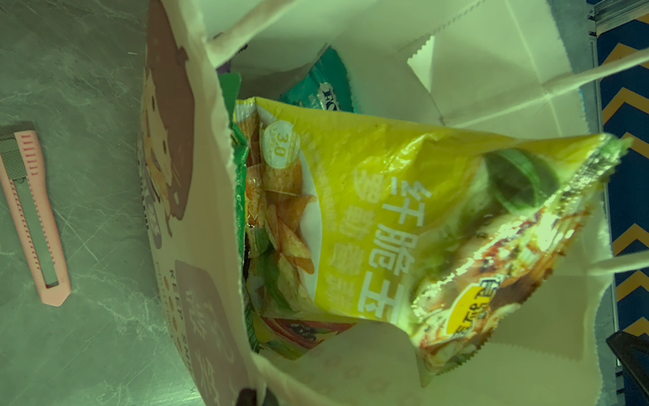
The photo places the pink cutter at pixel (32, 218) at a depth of 243 mm.
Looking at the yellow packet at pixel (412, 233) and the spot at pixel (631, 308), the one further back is the spot at pixel (631, 308).
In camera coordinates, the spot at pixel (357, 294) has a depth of 142 mm.
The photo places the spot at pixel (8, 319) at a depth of 233 mm.
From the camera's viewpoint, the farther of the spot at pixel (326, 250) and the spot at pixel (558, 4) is the spot at pixel (558, 4).
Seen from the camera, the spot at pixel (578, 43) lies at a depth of 721 mm.
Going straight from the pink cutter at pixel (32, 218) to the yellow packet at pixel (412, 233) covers 300 mm.
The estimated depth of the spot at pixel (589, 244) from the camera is 159 mm.
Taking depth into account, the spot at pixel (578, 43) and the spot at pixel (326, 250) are 780 mm apart.
